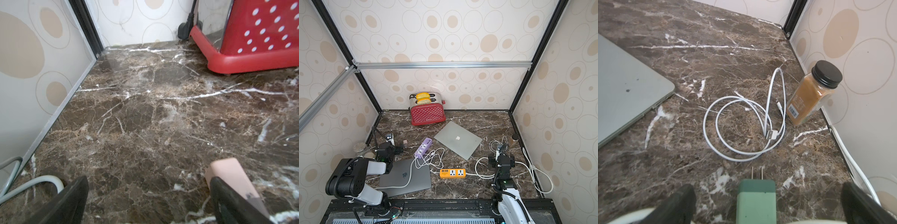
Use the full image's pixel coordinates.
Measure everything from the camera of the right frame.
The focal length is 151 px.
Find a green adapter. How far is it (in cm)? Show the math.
Position in the image: (756, 210)
Opposite edges: (736, 205), (776, 205)
Apparent size = 776 − 736 = 40 px
True size ≈ 4.3 cm
Depth = focal length × true size / apparent size = 151 × 4.3 / 40 = 16.2 cm
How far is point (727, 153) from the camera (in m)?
0.206
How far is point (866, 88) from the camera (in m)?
0.306
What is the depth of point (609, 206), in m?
0.141
